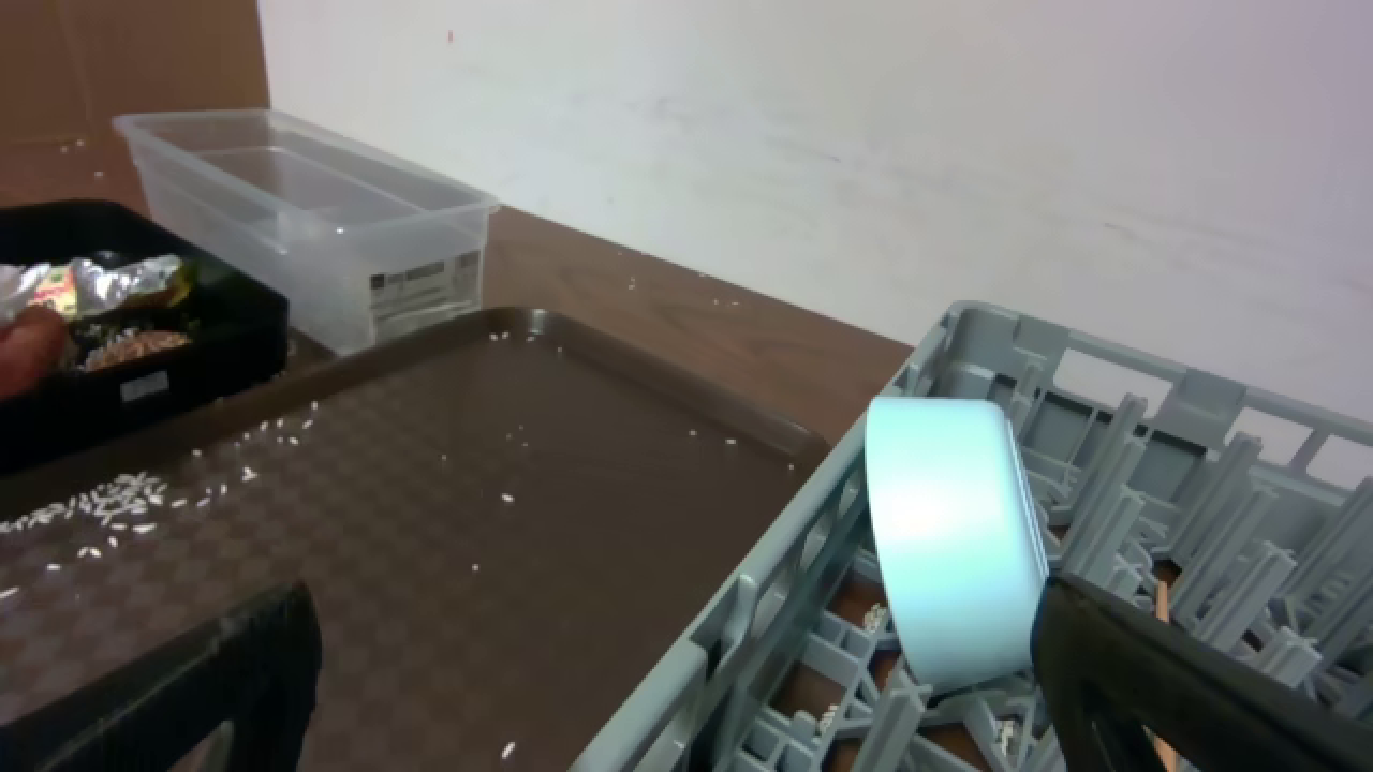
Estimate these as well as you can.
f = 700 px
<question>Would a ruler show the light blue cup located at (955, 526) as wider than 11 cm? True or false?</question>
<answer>false</answer>
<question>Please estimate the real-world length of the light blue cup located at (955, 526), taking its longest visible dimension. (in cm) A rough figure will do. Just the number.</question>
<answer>10</answer>
